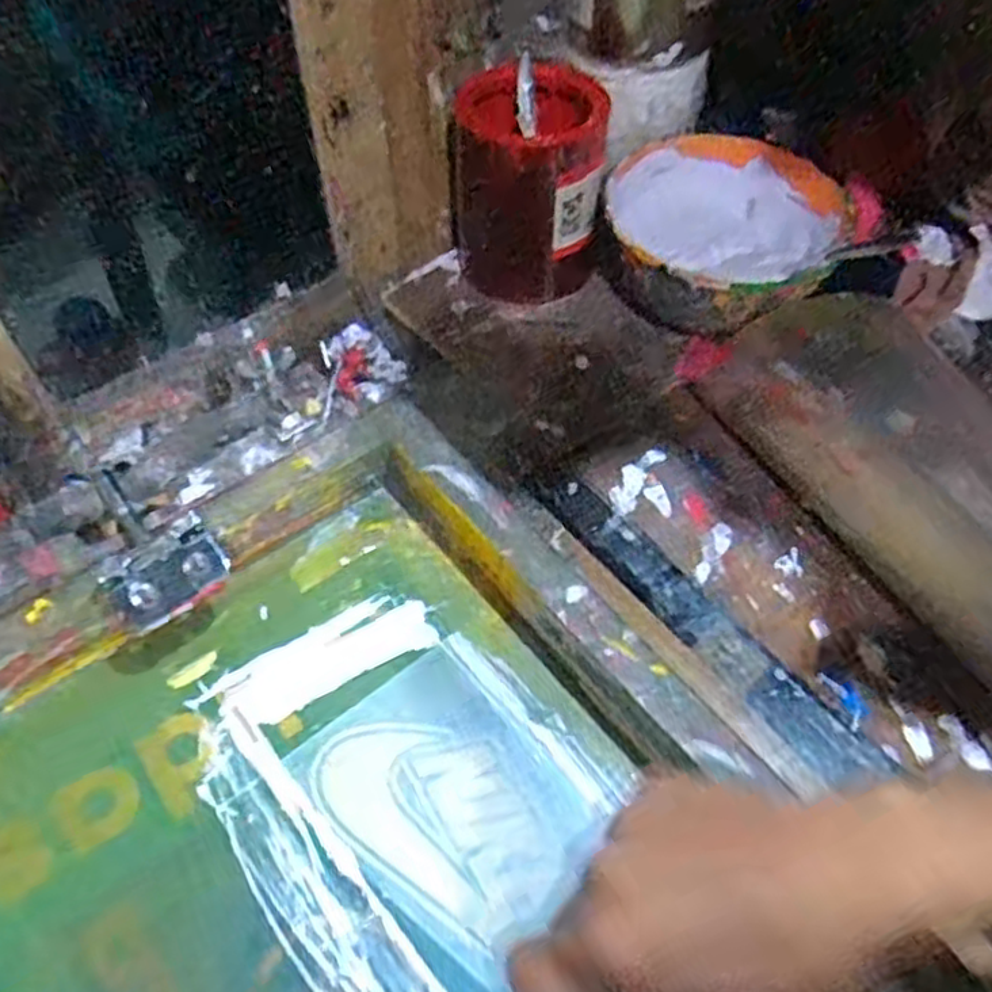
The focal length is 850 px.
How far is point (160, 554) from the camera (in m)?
0.473
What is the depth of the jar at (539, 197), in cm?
66.0
